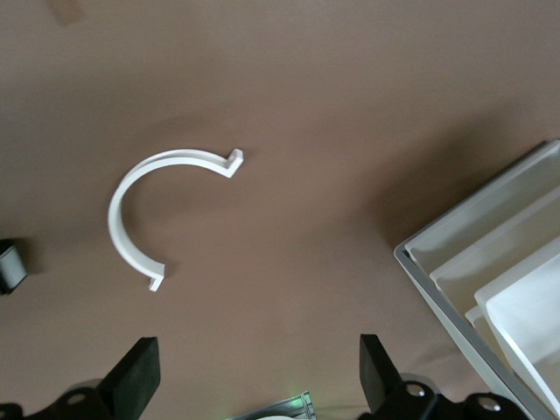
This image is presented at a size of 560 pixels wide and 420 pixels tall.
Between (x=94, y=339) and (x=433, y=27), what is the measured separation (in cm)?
55.6

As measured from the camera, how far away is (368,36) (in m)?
0.343

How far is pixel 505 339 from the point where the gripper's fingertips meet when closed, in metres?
0.223

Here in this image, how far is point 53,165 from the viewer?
1.092 ft

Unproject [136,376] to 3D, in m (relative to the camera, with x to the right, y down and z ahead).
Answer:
(-0.055, 0.061, 0.126)

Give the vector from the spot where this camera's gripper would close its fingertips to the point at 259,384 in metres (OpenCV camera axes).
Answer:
(-0.029, 0.227, 0.408)

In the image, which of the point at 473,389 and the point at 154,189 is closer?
the point at 154,189

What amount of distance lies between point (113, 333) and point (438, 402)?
0.456 m

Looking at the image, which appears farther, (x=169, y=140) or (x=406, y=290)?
(x=406, y=290)

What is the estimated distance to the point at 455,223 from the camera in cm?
47.0

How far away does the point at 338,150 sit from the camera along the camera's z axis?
1.302 ft

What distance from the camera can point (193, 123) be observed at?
0.345 metres

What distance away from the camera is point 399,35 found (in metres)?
0.350

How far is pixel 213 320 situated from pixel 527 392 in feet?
1.191

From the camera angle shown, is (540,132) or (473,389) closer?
(540,132)

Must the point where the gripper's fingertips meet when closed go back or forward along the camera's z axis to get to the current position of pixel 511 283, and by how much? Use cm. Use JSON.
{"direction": "forward", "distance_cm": 8.8}

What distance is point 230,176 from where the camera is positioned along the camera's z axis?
358 mm

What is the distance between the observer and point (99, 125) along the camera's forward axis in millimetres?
325

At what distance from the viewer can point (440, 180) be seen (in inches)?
17.83

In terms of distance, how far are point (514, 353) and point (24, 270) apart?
493mm

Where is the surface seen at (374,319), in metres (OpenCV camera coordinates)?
(0.152, 0.176, 0.561)

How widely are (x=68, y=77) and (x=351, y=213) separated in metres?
0.340

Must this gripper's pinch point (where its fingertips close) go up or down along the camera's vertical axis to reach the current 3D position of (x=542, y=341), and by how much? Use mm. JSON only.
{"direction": "down", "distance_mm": 52}

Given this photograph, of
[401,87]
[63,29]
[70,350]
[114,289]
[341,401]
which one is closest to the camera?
[63,29]

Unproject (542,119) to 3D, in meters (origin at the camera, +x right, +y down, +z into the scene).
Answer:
(0.341, -0.124, 0.442)

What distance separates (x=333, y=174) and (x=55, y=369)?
454mm

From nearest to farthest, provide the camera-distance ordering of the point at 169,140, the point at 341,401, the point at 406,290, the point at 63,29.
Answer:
the point at 63,29 < the point at 169,140 < the point at 406,290 < the point at 341,401
